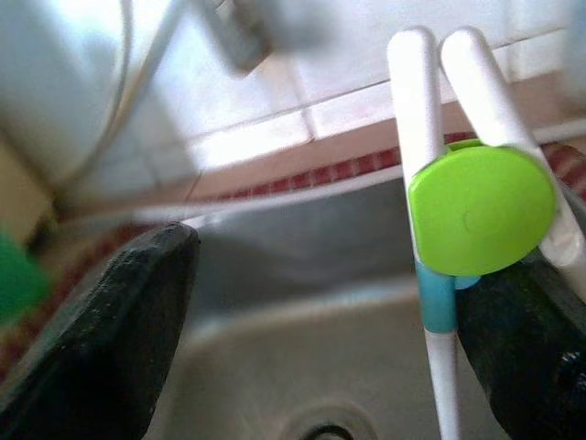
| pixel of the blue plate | no blue plate in this image |
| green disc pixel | column 475, row 206 |
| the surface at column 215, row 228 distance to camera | 0.338m |
